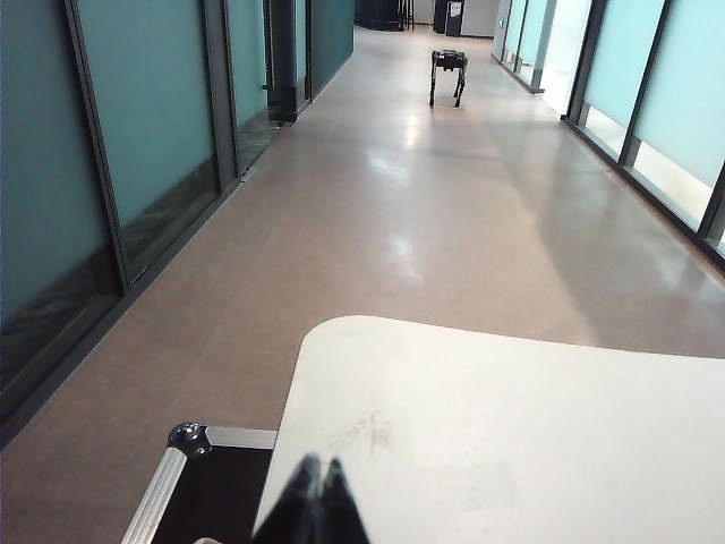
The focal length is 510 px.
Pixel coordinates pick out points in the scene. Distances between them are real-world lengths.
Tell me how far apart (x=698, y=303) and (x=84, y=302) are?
2146mm

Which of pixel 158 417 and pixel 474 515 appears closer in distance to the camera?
pixel 474 515

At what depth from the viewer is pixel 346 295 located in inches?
74.67

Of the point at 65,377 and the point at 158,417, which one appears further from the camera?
the point at 65,377

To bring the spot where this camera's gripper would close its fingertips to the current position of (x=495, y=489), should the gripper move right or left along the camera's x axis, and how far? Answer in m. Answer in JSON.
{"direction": "right", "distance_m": 0.077}

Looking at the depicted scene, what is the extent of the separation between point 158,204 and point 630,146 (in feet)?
9.219

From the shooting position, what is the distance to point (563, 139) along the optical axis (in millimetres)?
4010

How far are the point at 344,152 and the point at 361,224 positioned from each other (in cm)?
115.1

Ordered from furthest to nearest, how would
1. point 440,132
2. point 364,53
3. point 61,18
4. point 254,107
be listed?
point 364,53 → point 440,132 → point 254,107 → point 61,18

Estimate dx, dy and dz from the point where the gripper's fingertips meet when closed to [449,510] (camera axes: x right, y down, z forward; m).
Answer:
(0.050, 0.087, 0.177)

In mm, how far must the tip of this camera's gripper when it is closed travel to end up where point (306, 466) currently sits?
210

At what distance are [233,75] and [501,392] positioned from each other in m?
2.764

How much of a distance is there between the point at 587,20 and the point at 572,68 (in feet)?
1.530

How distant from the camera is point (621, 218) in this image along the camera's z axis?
8.839ft

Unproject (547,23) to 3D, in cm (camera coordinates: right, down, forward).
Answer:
(179.3, -255.7, 528.1)

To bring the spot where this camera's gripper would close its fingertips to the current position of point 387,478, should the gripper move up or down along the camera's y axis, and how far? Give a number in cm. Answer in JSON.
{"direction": "down", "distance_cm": 7.6}

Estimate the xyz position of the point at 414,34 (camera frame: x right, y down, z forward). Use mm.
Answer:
(632, -3602, 7785)

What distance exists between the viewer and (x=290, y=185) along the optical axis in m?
2.866

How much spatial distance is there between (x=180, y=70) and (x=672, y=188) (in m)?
2.515

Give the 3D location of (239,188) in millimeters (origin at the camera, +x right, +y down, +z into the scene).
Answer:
(-717, -459, 2785)

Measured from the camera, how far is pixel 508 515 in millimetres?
272

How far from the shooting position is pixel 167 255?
6.670ft

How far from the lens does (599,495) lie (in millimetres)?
286

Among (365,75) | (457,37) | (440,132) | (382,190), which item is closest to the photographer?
(382,190)

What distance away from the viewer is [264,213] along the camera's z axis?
8.255 feet

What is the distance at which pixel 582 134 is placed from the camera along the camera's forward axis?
13.192 ft
